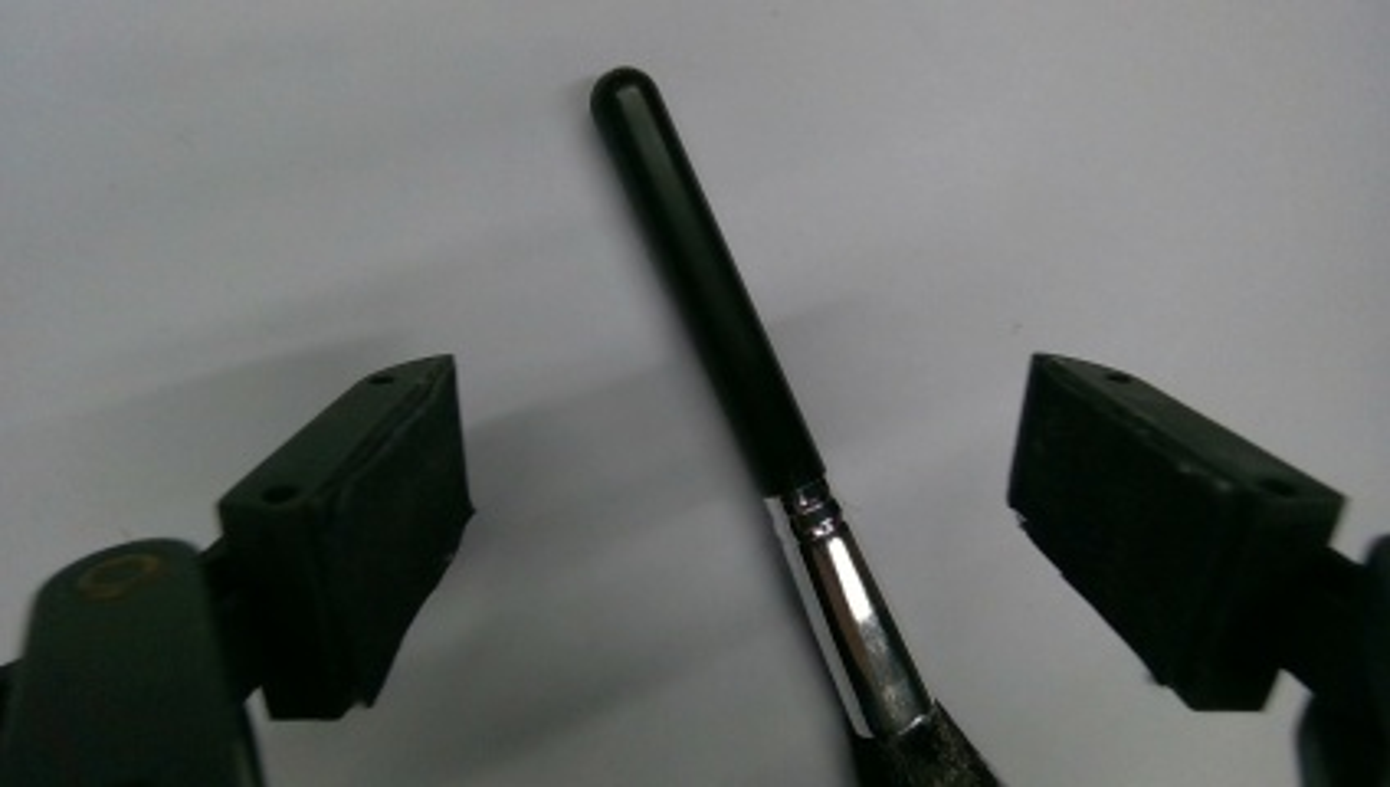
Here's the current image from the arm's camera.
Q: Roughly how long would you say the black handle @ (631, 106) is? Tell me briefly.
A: 7.4 centimeters.
